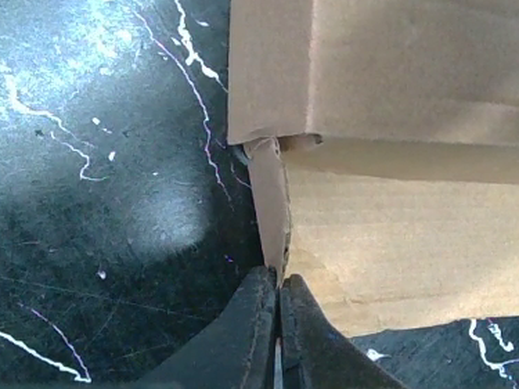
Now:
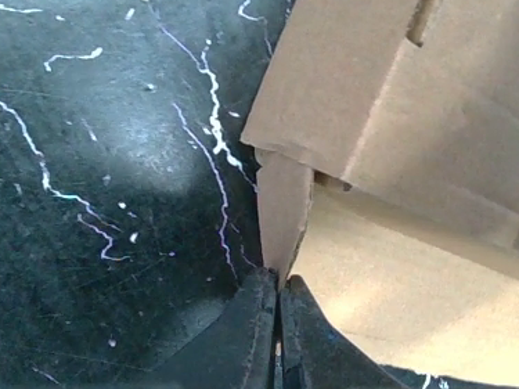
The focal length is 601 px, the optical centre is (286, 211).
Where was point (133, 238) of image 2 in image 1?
[111, 156]
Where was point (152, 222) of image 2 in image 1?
[130, 138]
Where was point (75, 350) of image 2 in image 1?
[62, 283]
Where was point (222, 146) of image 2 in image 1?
[194, 56]
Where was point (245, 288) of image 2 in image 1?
on the gripper
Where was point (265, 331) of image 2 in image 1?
on the gripper
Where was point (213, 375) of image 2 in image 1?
on the gripper
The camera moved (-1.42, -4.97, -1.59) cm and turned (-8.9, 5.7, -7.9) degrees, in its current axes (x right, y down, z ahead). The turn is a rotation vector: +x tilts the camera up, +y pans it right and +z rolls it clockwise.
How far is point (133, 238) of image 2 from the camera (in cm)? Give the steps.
Same point in image 1: (111, 156)
Lens distortion: small
Without the rotation = (111, 156) rotated by (8.9, -5.7, 7.9) degrees = (54, 26)
Disparity in y = 26 - 238 = -212 px
Pixels from centre = 26 - 211 = -185 px
Depth = (focal length * move down - pixels from centre * move ahead) / disparity = (601 * (-4.97) - (-185) * (-1.59)) / (-212) = (-2986.97 - 294.15) / (-212) = -3281.12 / (-212) = 15.5 cm
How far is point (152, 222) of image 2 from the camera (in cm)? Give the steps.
Same point in image 1: (130, 138)
Lens distortion: small
Without the rotation = (130, 138) rotated by (8.9, -5.7, 7.9) degrees = (77, 10)
Disparity in y = 10 - 222 = -212 px
Pixels from centre = 10 - 211 = -201 px
Depth = (focal length * move down - pixels from centre * move ahead) / disparity = (601 * (-4.97) - (-201) * (-1.59)) / (-212) = (-2986.97 - 319.59) / (-212) = -3306.56 / (-212) = 15.6 cm
